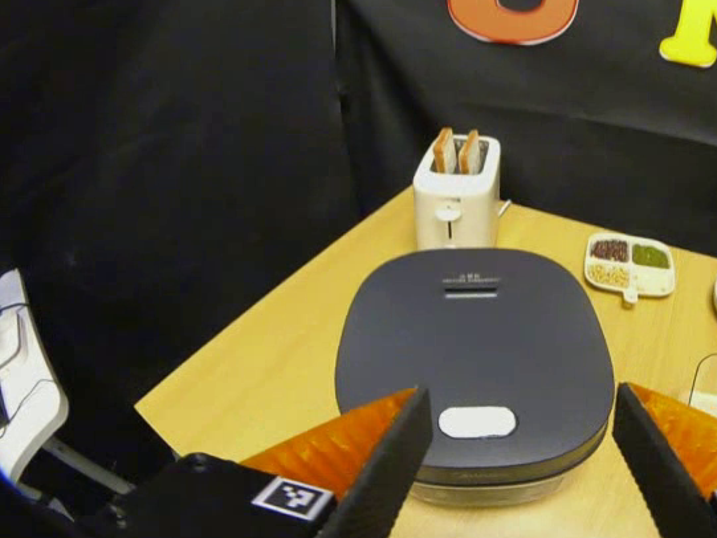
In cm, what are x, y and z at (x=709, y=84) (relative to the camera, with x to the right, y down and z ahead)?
(57.1, -36.1, 46.3)

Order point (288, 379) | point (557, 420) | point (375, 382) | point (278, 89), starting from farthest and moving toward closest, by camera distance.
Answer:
point (278, 89), point (288, 379), point (375, 382), point (557, 420)

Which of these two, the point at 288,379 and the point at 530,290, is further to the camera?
the point at 288,379

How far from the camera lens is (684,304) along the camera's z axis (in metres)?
0.463

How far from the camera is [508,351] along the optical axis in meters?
0.276

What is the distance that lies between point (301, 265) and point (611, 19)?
3.289 ft

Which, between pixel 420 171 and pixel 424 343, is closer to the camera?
pixel 424 343

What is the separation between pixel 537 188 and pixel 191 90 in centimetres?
77.7

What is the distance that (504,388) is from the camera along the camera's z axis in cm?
25.1

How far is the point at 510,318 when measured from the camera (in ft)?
0.990

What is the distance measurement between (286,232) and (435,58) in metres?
0.605

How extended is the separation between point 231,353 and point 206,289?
20.42 inches

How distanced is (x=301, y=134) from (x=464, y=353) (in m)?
0.855

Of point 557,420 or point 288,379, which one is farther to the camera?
point 288,379

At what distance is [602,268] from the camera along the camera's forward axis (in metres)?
0.550

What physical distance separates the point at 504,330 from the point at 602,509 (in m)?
0.234

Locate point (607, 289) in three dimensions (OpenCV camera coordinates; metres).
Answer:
(0.345, 0.041, 0.519)

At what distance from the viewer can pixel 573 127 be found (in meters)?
0.667

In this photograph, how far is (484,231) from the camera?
0.582m

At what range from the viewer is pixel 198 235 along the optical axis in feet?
3.129

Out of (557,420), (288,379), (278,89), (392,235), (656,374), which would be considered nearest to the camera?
(557,420)

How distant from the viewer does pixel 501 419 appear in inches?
9.18

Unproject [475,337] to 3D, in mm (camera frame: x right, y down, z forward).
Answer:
(81, 57, 293)
